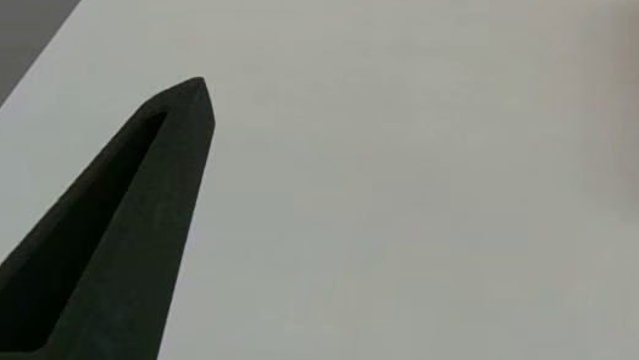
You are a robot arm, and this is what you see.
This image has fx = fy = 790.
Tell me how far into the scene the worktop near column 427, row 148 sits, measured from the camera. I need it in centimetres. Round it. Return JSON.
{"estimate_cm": 40}
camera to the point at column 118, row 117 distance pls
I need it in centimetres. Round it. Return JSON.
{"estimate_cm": 42}
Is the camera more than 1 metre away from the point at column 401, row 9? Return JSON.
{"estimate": false}
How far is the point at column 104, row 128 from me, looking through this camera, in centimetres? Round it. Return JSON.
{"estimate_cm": 41}
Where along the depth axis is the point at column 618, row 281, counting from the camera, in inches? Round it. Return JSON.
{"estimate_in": 13}
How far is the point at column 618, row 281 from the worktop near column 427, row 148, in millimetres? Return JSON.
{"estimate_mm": 117}
